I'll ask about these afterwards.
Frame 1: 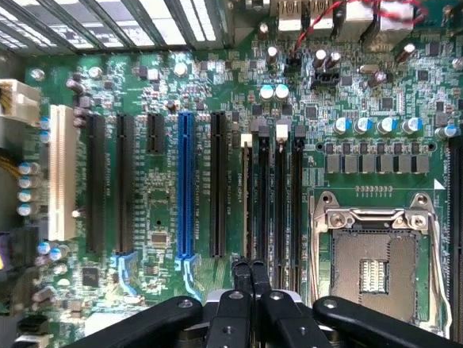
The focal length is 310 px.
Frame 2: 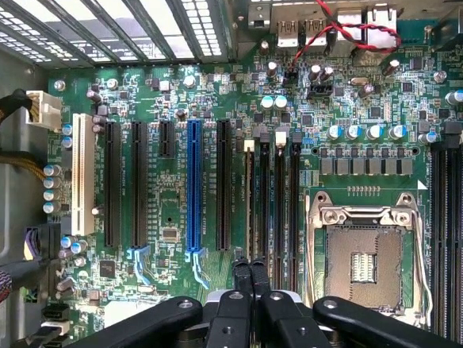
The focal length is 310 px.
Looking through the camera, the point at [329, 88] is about 211 mm away.
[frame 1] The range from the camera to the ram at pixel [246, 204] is 193 mm.
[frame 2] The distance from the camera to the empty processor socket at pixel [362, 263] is 211 mm.
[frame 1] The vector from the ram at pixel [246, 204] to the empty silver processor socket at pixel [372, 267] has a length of 87 mm.
